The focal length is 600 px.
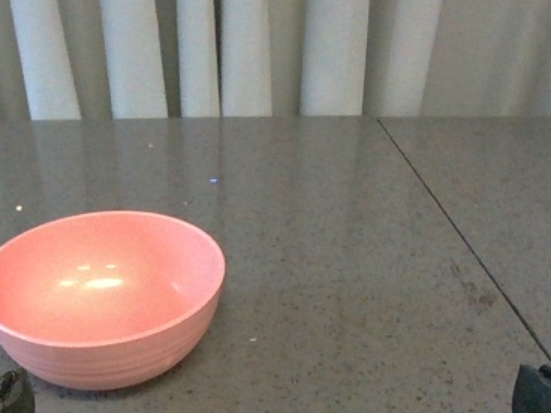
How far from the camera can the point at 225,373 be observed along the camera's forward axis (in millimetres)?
335

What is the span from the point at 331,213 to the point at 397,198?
0.229 ft

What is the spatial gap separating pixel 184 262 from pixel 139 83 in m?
0.40

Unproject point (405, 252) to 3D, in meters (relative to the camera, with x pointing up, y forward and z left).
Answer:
(-0.036, 0.469, -0.098)

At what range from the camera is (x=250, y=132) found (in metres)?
0.69

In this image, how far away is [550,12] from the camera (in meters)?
0.75

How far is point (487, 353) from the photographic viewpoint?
1.197ft

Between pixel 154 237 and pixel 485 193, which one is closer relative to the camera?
pixel 154 237

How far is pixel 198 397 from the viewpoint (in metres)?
0.32

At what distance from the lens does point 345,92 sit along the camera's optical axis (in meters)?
0.75

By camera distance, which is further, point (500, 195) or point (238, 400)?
point (500, 195)

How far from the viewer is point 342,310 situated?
0.40 meters

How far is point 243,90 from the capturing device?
0.73m

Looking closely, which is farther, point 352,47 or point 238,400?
point 352,47

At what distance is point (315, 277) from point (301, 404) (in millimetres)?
127

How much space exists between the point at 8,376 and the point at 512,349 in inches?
13.45

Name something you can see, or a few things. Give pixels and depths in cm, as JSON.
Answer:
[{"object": "bowl", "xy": [99, 297], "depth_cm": 38.1}]

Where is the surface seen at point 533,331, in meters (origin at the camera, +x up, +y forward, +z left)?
(-0.079, 0.388, -0.161)
